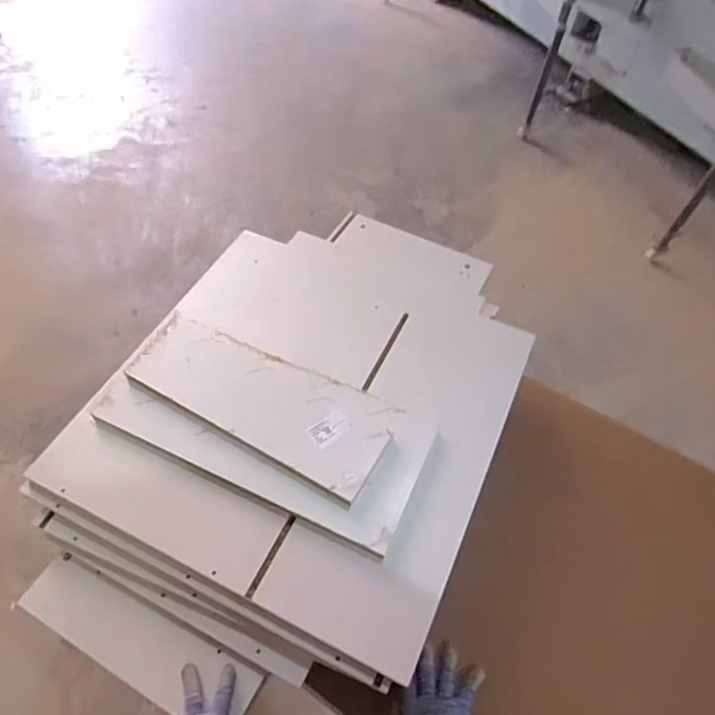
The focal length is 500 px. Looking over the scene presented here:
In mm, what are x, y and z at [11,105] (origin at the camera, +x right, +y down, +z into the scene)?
(-1549, -1103, 2276)

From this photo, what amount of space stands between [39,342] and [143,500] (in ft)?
3.997

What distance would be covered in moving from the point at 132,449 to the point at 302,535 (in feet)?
0.872

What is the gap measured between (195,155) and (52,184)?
1.868 ft

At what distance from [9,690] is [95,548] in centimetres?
78.3

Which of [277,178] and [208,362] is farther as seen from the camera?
[277,178]

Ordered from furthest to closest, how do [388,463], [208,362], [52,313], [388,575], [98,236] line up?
[98,236]
[52,313]
[208,362]
[388,463]
[388,575]

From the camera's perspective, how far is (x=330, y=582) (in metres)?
0.587

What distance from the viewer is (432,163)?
6.366ft

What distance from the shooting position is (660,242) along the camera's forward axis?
1.432 meters

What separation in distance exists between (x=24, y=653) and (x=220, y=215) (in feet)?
4.897

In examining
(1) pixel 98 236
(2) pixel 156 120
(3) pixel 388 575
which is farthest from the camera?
(2) pixel 156 120

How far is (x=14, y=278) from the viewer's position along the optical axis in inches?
67.59

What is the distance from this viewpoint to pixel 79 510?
620 millimetres

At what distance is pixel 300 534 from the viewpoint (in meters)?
0.612

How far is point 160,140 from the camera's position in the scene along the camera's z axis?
214.6 centimetres

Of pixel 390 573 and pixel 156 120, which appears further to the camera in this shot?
pixel 156 120

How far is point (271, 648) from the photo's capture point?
0.575m

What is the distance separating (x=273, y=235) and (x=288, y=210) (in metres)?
0.136

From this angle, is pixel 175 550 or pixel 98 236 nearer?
pixel 175 550

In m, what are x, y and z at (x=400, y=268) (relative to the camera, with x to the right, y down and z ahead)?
(0.074, -0.157, 0.950)

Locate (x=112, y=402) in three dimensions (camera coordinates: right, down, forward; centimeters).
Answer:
(-35.1, 6.6, 68.6)

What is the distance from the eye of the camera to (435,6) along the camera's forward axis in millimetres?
2486
